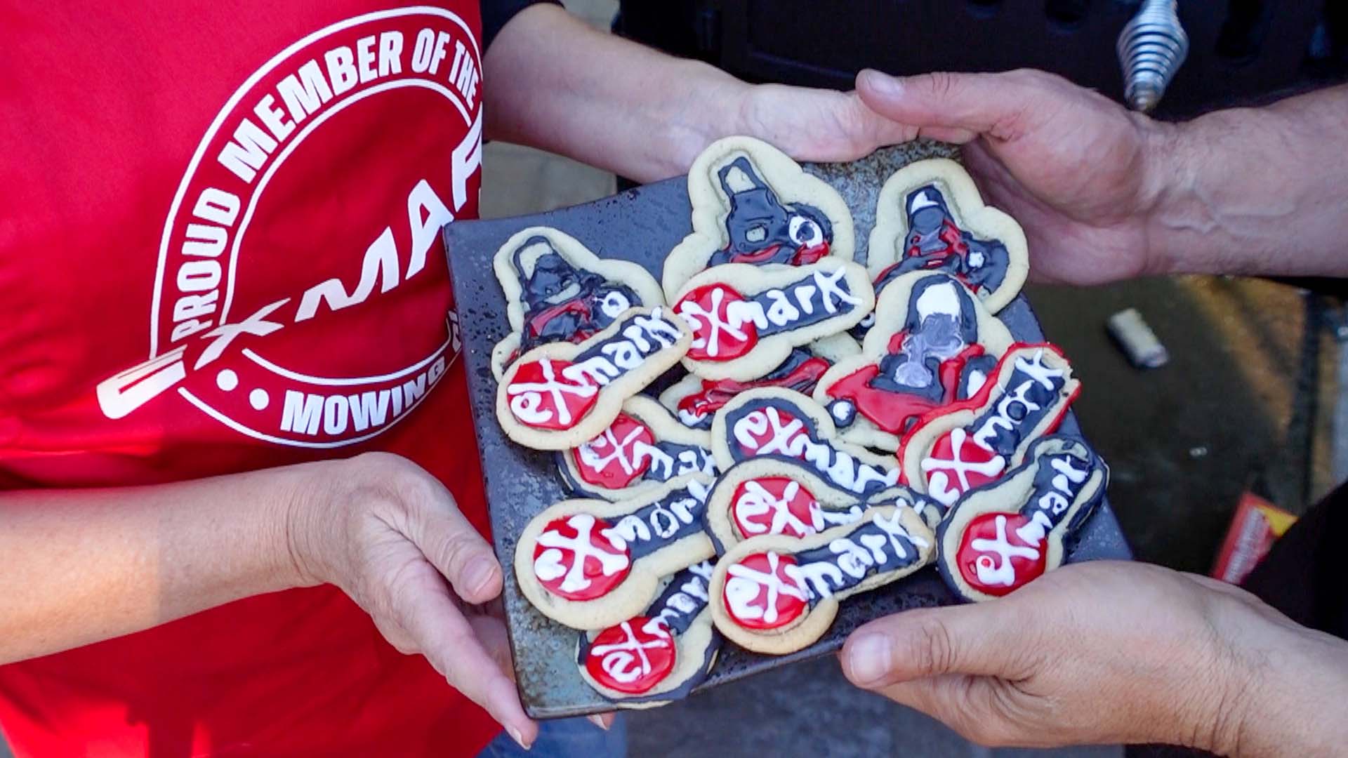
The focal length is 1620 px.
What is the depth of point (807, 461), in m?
0.710
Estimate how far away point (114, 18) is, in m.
0.593
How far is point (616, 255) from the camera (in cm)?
77.6
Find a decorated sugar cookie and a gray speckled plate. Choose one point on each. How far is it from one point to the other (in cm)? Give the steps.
Decorated sugar cookie: at (813, 576), depth: about 66.8 cm
Gray speckled plate: at (537, 471), depth: about 71.1 cm
Offset in the image plane: about 12.4 cm
Depth offset = 71.1 - 66.8 = 4.3 cm
Distance = sqrt(offset in the image plane^2 + depth offset^2) = sqrt(12.4^2 + 4.3^2) = 13.1 cm
